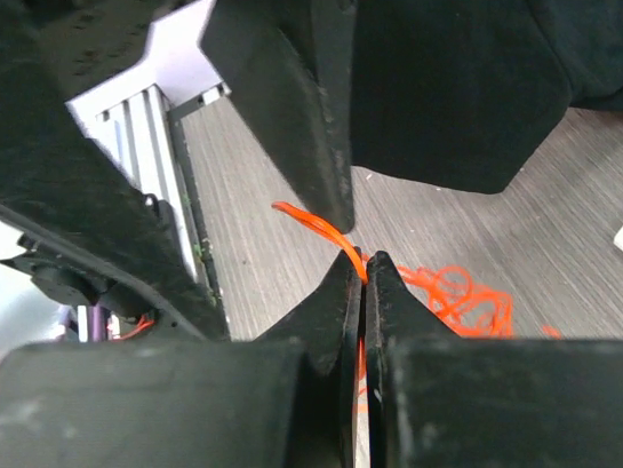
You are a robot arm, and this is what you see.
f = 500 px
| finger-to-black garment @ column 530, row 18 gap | 19 centimetres |
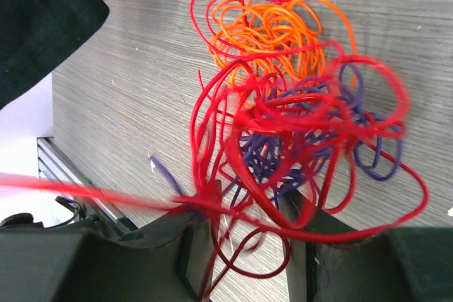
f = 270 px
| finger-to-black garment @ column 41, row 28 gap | 18 centimetres |
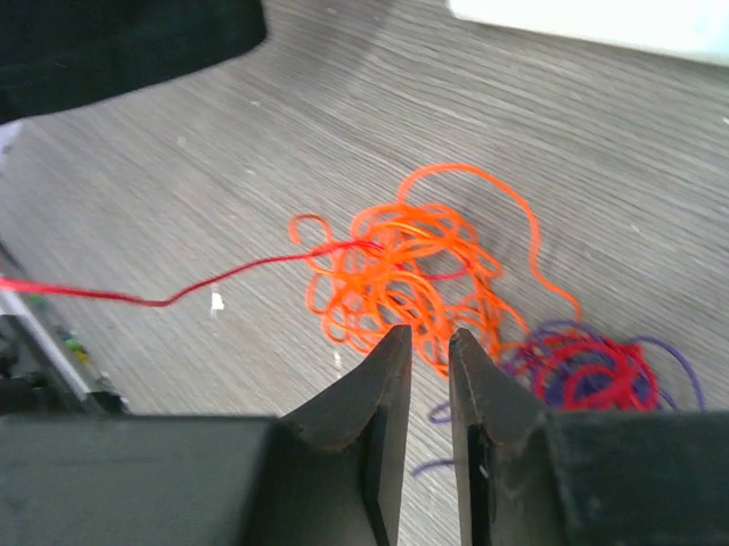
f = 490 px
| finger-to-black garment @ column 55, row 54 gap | 18 centimetres |
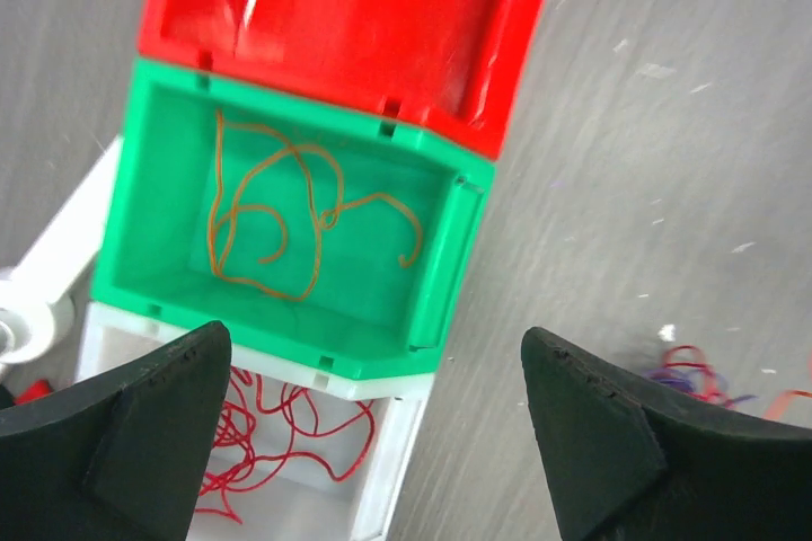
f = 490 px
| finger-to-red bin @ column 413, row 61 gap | 20 centimetres |
